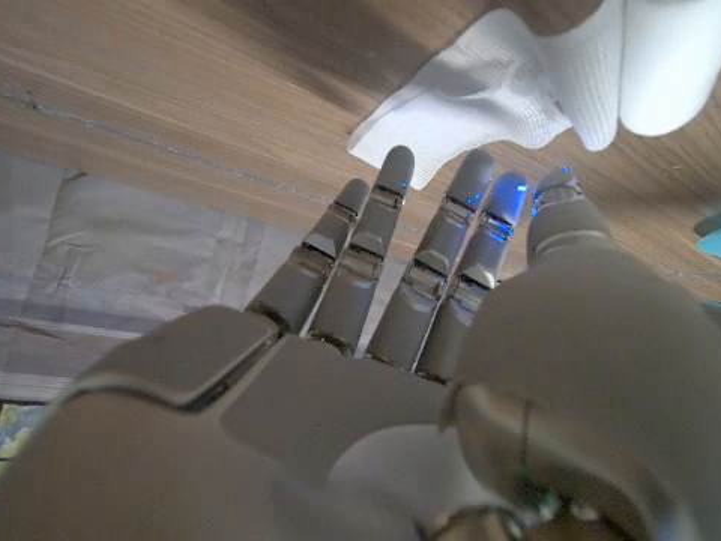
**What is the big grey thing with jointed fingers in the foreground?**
A robotic hand

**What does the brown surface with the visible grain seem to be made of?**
It seems to be made of wood or a wood-look laminate.

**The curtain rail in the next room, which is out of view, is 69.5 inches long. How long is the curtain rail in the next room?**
69.5 inches

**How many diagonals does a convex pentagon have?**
Five

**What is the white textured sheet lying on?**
The white textured sheet is lying on the brown wood-grain surface.

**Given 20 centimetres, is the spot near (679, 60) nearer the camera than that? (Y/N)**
Y

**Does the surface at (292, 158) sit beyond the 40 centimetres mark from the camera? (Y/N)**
N

